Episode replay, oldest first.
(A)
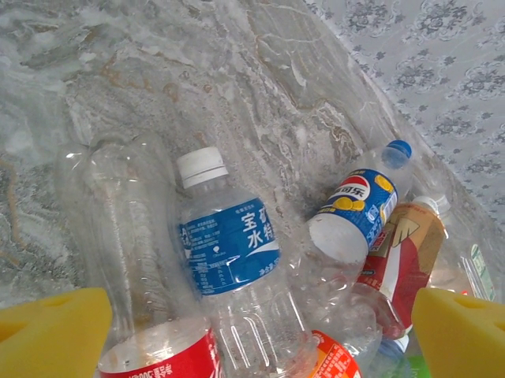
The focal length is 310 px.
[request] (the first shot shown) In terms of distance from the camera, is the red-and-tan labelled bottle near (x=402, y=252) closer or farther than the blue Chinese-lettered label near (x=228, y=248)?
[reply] farther
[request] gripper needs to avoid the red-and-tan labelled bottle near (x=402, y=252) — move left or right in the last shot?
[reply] left
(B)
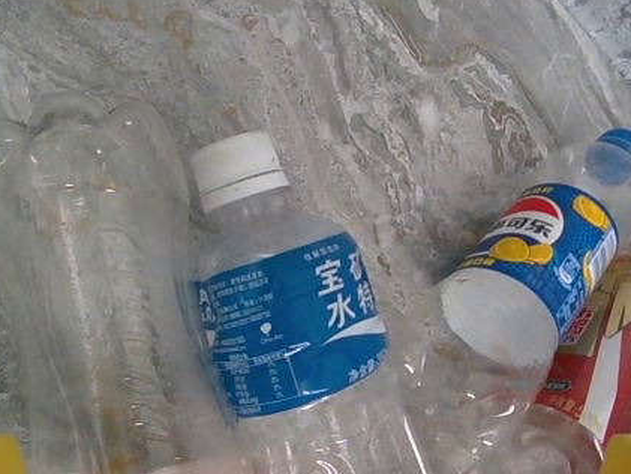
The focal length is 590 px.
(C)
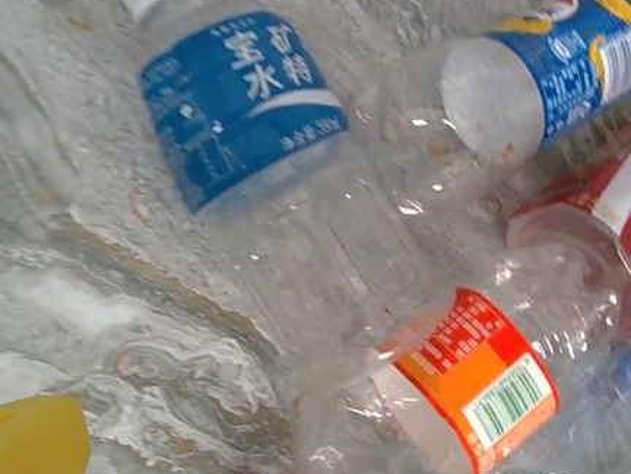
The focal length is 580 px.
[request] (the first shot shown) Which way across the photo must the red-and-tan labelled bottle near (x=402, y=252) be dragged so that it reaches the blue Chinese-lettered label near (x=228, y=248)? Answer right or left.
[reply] left
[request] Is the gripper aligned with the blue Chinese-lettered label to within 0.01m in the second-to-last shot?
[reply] nope
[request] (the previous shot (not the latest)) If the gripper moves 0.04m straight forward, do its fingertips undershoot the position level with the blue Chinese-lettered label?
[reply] yep
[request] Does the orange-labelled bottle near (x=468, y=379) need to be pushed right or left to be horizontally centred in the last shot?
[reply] left
